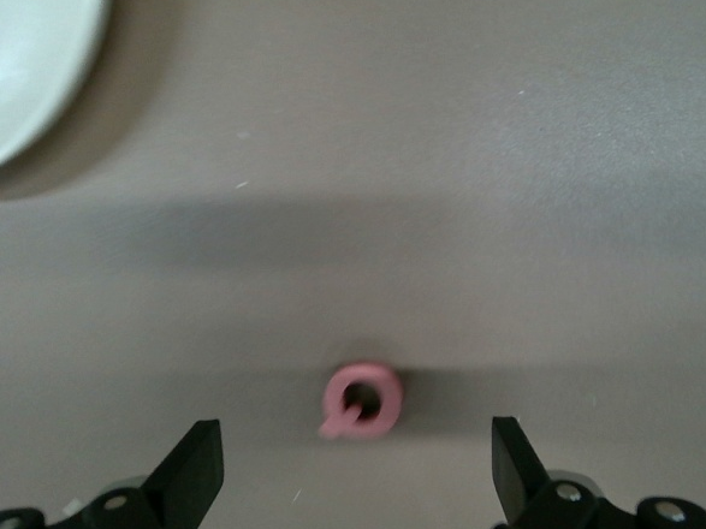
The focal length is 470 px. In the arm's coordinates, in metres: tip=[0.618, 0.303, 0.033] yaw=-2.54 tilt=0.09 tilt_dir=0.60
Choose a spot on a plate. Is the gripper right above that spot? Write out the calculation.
Plate: pixel (54, 9)
Spot straight below the gripper: (369, 386)
Gap right in the picture ≈ -0.119 m
Gap up in the picture ≈ 0.154 m
Picture right, in the arm's axes = (cos(yaw), sin(yaw)) = (cos(-2.54), sin(-2.54)) = (-0.824, -0.566)
Picture up, in the arm's axes = (-sin(yaw), cos(yaw)) = (0.566, -0.824)
Move = gap right * picture right + gap up * picture up = -0.119 * (-0.824, -0.566) + 0.154 * (0.566, -0.824) = (0.185, -0.060) m
Goal = tip + move = (0.618, 0.303) + (0.185, -0.060) = (0.803, 0.243) m
Distance to move = sqrt(0.185^2 + (-0.060)^2) = 0.194 m
Lined up (within 0.02 m)? 0.194 >= 0.02, so no
